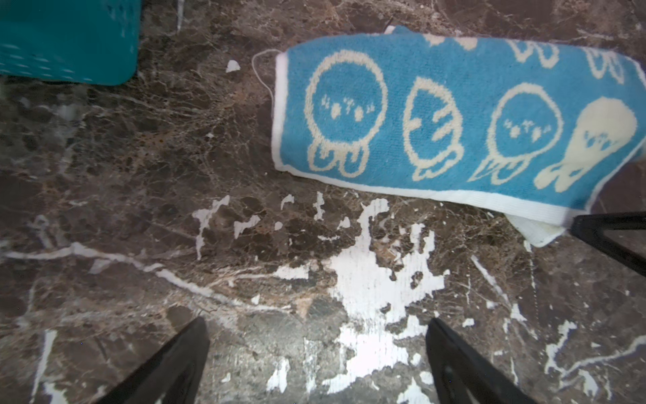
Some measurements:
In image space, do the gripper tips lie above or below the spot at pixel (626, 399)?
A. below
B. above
B. above
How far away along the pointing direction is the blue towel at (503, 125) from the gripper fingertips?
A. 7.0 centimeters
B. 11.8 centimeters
A. 7.0 centimeters
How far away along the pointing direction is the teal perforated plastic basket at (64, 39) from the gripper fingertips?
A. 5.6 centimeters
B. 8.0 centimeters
A. 5.6 centimeters
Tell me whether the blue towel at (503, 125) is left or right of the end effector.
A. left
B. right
B. right
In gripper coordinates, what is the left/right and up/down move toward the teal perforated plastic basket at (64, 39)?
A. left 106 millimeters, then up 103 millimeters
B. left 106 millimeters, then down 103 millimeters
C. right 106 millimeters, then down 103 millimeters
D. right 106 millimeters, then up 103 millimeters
A. left 106 millimeters, then up 103 millimeters
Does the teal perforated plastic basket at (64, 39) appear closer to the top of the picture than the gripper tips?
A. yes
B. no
A. yes
